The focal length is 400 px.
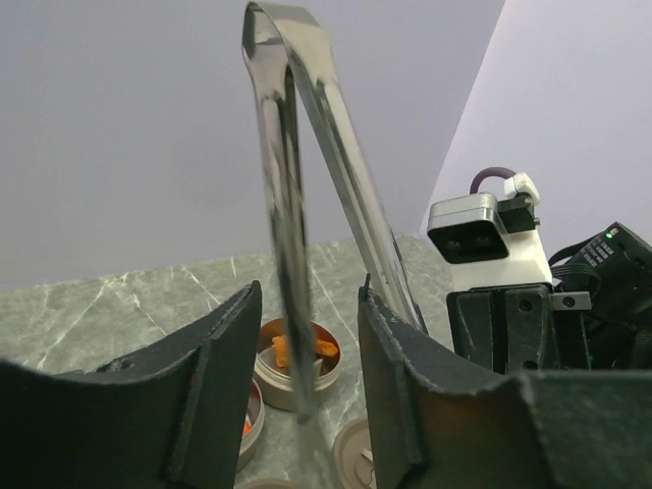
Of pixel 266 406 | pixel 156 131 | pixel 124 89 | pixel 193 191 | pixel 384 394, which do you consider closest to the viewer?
pixel 384 394

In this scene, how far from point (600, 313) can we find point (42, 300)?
625mm

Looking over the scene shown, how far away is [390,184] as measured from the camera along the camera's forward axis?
89.4 centimetres

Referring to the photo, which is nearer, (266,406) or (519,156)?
(266,406)

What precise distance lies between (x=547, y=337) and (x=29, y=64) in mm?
559

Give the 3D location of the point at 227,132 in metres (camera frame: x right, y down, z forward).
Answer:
(-0.149, -0.175, 0.610)

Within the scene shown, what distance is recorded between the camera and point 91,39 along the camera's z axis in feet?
1.494

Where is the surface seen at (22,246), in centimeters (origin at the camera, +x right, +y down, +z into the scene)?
(-40.1, -0.1, 52.4)

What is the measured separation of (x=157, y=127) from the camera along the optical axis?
1.796ft

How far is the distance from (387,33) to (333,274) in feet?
1.428

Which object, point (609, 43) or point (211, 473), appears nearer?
point (211, 473)

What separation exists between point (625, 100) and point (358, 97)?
0.450m

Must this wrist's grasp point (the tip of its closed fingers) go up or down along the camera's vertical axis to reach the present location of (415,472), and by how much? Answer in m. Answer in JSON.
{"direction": "down", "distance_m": 0.021}

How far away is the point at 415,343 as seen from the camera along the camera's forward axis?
0.091 m

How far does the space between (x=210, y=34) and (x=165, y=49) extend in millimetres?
63

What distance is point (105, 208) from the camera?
0.563 metres

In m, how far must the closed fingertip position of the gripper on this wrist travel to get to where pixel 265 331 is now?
0.373

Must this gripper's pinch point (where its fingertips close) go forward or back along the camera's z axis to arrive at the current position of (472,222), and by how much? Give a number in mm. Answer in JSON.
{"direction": "forward", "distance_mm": 84}

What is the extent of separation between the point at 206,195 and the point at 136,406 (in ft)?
2.040

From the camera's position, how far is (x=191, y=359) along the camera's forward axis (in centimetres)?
7.9

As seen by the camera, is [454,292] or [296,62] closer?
[296,62]

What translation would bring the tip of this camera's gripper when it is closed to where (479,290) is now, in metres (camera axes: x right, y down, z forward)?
(0.101, 0.009, 0.094)

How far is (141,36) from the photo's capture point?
48.2cm

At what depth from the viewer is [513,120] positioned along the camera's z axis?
0.817 metres

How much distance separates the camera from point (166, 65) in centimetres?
51.5

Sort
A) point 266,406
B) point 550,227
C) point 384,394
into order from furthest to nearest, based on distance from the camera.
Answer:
point 550,227, point 266,406, point 384,394

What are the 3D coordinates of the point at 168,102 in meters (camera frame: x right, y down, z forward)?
(-0.212, -0.197, 0.539)
